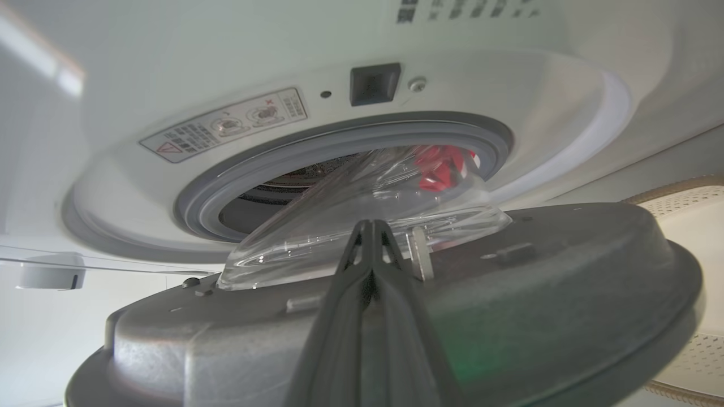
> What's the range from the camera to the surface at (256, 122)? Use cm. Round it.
The surface at (256, 122) sits about 13cm away.
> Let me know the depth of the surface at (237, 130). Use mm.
132mm from the camera.
